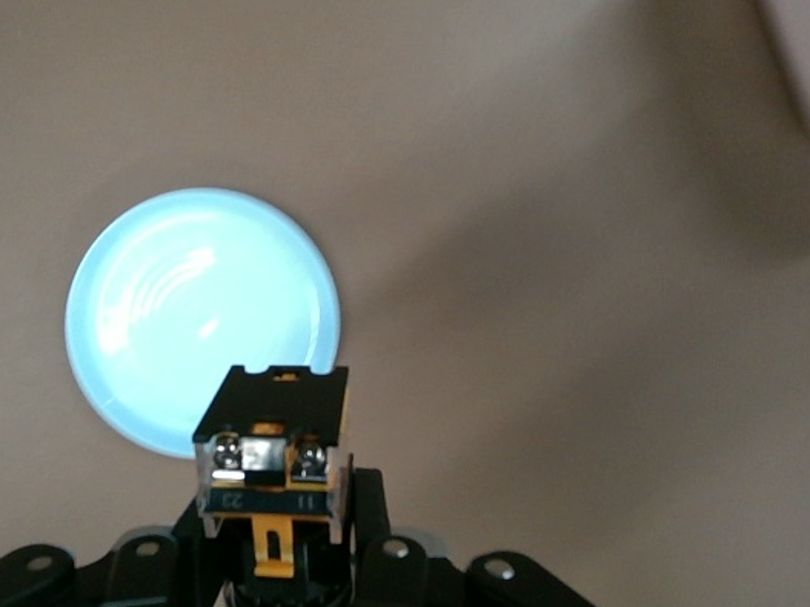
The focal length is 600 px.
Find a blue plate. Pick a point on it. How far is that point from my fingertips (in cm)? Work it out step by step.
Where the fingertips would meet: at (291, 523), depth ≈ 16.4 cm
Blue plate: at (203, 283), depth ≈ 41.7 cm
Ahead = object depth - fingertip depth = 41.7 - 16.4 = 25.3 cm
Right of the fingertips ≈ -7.7 cm
Down from the fingertips ≈ -7.3 cm
Total distance = sqrt(ahead^2 + right^2 + down^2) = sqrt(25.3^2 + (-7.7)^2 + (-7.3)^2) = 27.4 cm
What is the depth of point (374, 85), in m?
0.422
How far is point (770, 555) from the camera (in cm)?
47.5
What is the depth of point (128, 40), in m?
0.408
